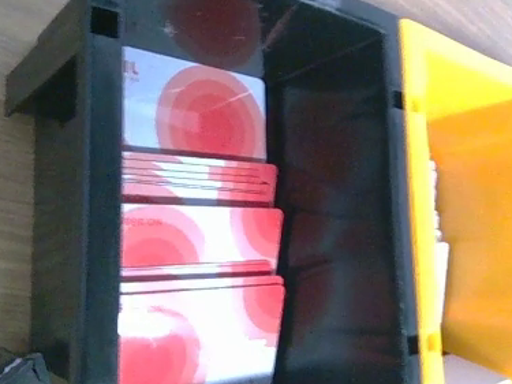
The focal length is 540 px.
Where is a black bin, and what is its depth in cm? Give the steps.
Position in the image: (348, 372)
Opposite edges: (34, 210), (404, 187)
Size in the image = sqrt((404 - 34)^2 + (210 - 187)^2) = 371 px
True size ≈ 12.7 cm
Depth = focal length * true size / size in the image = 540 * 12.7 / 371 = 18.5 cm
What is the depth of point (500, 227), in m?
0.284
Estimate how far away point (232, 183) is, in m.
0.219
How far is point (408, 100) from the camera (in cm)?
20.0
